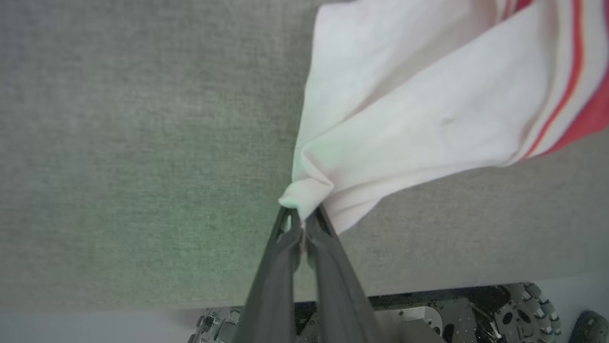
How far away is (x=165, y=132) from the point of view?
0.10 m

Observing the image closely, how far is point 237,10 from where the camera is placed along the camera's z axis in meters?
0.09

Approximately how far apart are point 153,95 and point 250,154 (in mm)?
47

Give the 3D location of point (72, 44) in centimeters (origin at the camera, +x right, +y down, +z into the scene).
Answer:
(-9.2, -5.1, 8.8)

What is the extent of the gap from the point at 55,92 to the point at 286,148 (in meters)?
0.10

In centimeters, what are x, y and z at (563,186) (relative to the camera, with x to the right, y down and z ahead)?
(14.5, 0.8, 12.6)

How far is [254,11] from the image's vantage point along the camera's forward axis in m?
0.09

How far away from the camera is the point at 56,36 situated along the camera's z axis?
0.09 metres

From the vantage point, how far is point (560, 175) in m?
0.12

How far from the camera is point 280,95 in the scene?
103 millimetres

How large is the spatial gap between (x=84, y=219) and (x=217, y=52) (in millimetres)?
101

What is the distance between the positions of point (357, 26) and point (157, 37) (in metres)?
0.08

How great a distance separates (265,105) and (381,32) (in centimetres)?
5.6

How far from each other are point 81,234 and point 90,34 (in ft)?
0.30

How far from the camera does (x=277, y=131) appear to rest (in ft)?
0.35

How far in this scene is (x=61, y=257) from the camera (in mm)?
112

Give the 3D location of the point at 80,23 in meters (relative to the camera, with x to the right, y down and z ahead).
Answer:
(-0.088, -0.058, 0.086)

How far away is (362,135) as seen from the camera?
100mm
